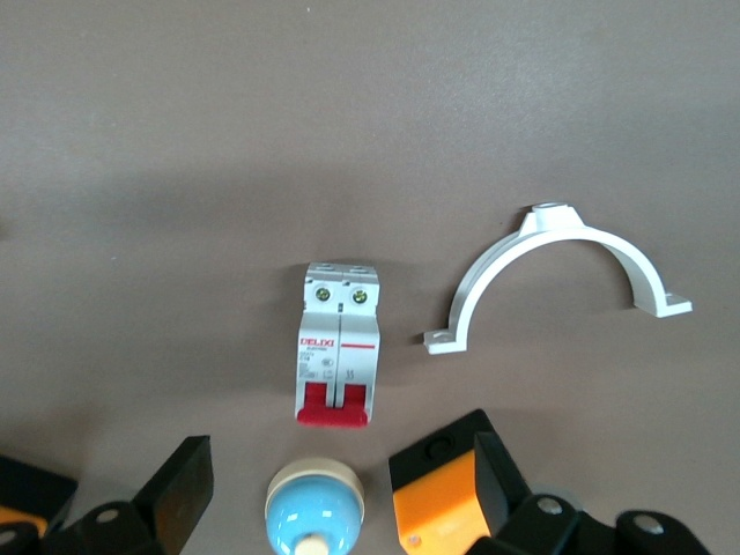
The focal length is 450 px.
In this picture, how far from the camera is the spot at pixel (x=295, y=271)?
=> roughly 24.9 cm
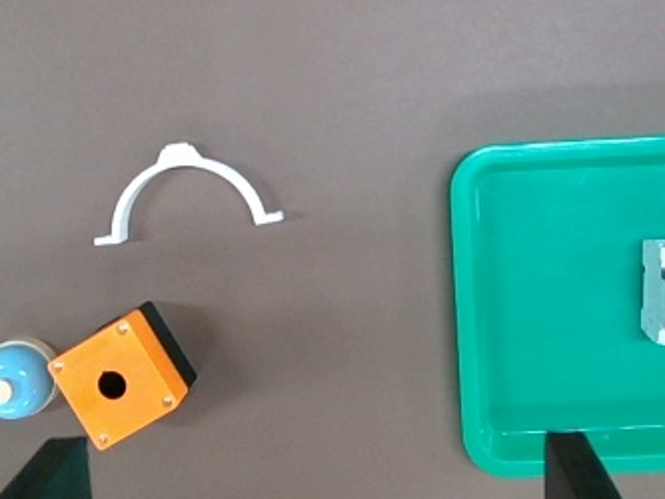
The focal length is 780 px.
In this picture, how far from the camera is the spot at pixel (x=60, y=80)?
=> roughly 62.5 cm
